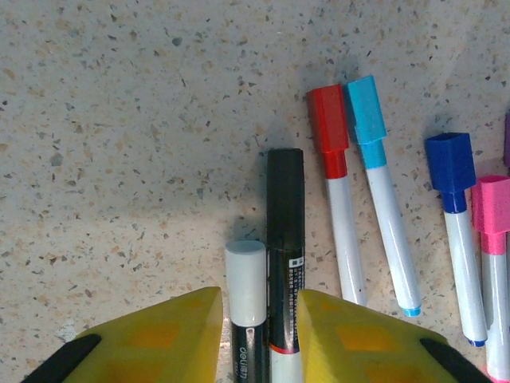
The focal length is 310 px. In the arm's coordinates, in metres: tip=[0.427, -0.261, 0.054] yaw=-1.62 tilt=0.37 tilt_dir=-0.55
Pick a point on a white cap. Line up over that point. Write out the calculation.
White cap: at (245, 275)
Where the gripper would land: (247, 270)
Error right in the picture ≈ -0.001 m
Error up in the picture ≈ -0.002 m
Picture right, in the arm's axes = (cos(yaw), sin(yaw)) = (cos(-1.62), sin(-1.62)) = (-0.049, -0.999)
Picture up, in the arm's axes = (-sin(yaw), cos(yaw)) = (0.999, -0.049)
Move = error right × picture right + error up × picture up = -0.001 × (-0.049, -0.999) + (-0.002) × (0.999, -0.049) = (-0.002, 0.001) m
Goal = tip + move = (0.427, -0.261) + (-0.002, 0.001) = (0.425, -0.260) m
Distance to move = √((-0.002)² + 0.001²) = 0.002 m
Lined up already (within 0.02 m)? 0.002 < 0.02, so yes
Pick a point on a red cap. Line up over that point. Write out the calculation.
Red cap: at (328, 128)
Where the gripper would land: (247, 270)
Error right in the picture ≈ 0.030 m
Error up in the picture ≈ 0.054 m
Picture right, in the arm's axes = (cos(yaw), sin(yaw)) = (cos(-1.62), sin(-1.62)) = (-0.049, -0.999)
Picture up, in the arm's axes = (-sin(yaw), cos(yaw)) = (0.999, -0.049)
Move = error right × picture right + error up × picture up = 0.030 × (-0.049, -0.999) + 0.054 × (0.999, -0.049) = (0.052, -0.033) m
Goal = tip + move = (0.427, -0.261) + (0.052, -0.033) = (0.479, -0.294) m
Distance to move = √(0.052² + (-0.033)²) = 0.062 m
Lined up already (within 0.02 m)? 0.062 ≥ 0.02, so no
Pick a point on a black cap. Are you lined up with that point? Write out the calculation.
Black cap: at (284, 191)
Where the gripper would land: (247, 270)
Error right in the picture ≈ 0.015 m
Error up in the picture ≈ 0.030 m
Picture right, in the arm's axes = (cos(yaw), sin(yaw)) = (cos(-1.62), sin(-1.62)) = (-0.049, -0.999)
Picture up, in the arm's axes = (-sin(yaw), cos(yaw)) = (0.999, -0.049)
Move = error right × picture right + error up × picture up = 0.015 × (-0.049, -0.999) + 0.030 × (0.999, -0.049) = (0.029, -0.016) m
Goal = tip + move = (0.427, -0.261) + (0.029, -0.016) = (0.456, -0.277) m
Distance to move = √(0.029² + (-0.016)²) = 0.033 m
Lined up (within 0.02 m)? 0.033 ≥ 0.02, so no
